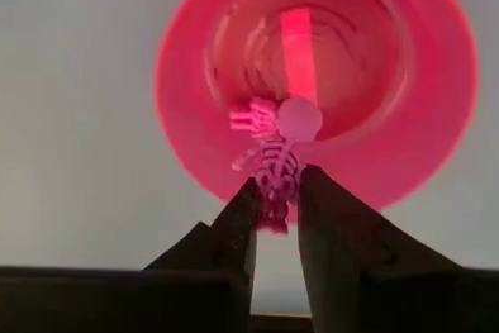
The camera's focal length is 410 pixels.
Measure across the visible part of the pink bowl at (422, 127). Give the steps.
Actual size ≈ 11.4 cm
Opposite edges: (158, 60), (479, 79)
Size in pixels = √((479 - 158)² + (79 - 60)²) = 322 px
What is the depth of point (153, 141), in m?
0.228
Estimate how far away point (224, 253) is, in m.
0.062
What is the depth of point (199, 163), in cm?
17.9
